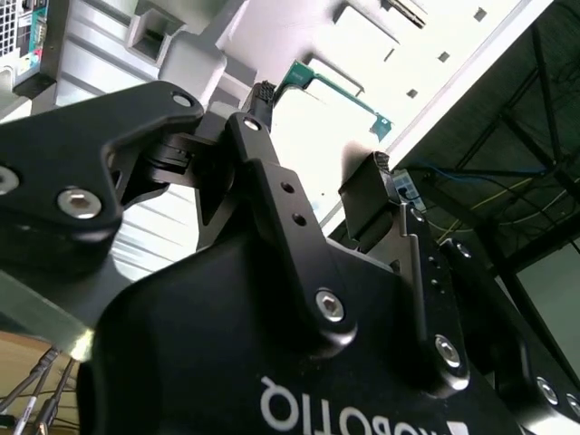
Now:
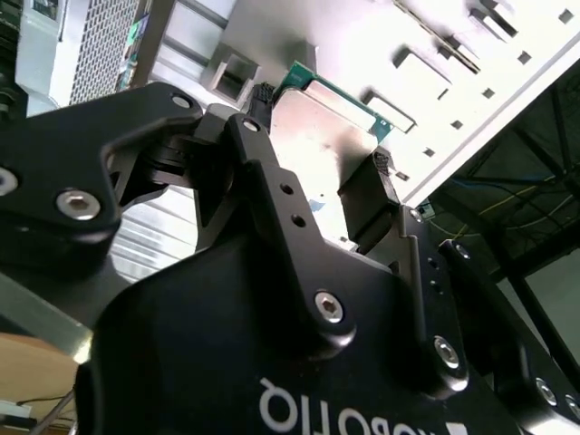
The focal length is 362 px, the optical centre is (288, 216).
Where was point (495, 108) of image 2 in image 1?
[451, 73]
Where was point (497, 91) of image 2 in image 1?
[452, 54]
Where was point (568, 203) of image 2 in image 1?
[562, 198]
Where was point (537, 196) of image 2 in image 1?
[531, 190]
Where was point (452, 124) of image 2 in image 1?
[408, 93]
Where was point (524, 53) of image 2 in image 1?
[480, 9]
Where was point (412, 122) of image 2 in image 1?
[359, 88]
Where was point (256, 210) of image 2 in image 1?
on the gripper
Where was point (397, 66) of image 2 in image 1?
[335, 22]
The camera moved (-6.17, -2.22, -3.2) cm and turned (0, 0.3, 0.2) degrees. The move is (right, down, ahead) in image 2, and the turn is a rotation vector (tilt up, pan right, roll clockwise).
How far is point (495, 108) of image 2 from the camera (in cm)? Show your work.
Match in image 1: (451, 73)
Lens distortion: small
Without the rotation = (451, 73) rotated by (0, -0.3, -0.2) degrees = (448, 73)
Disparity in x = 448 - 495 = -47 px
Pixels from centre = 448 - 288 = 160 px
Depth = (focal length × move right - pixels from centre × move ahead) / disparity = (362 × (-6.17) - 160 × (-3.2)) / (-47) = (-2233.54 - (-512)) / (-47) = -1721.54 / (-47) = 36.6 cm
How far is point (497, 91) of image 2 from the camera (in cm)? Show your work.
Match in image 1: (452, 54)
Lens distortion: small
Without the rotation = (452, 54) rotated by (0, -0.3, -0.2) degrees = (449, 54)
Disparity in x = 449 - 497 = -48 px
Pixels from centre = 449 - 288 = 161 px
Depth = (focal length × move right - pixels from centre × move ahead) / disparity = (362 × (-6.17) - 161 × (-3.2)) / (-48) = (-2233.54 - (-515.2)) / (-48) = -1718.34 / (-48) = 35.8 cm
